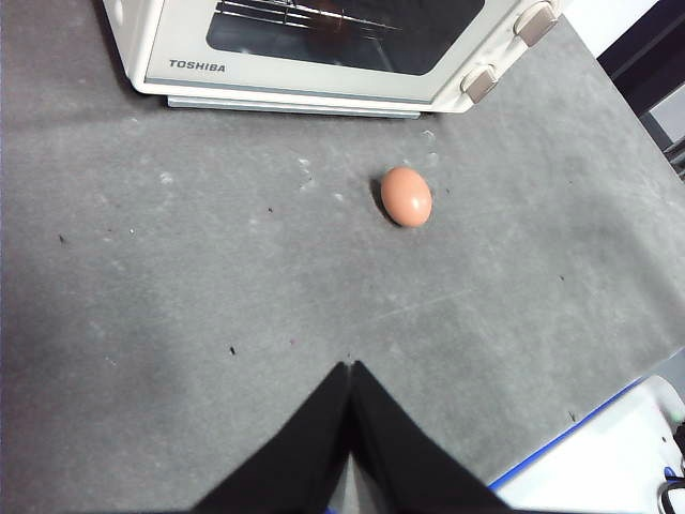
[request] Determine whether the egg is narrower than 3 inches. (Y/N)
[reply] Y
[request] Give me the range from the camera to the egg. Tell me briefly.
[reply] Looking through the camera, the egg is about 17.1 inches away.
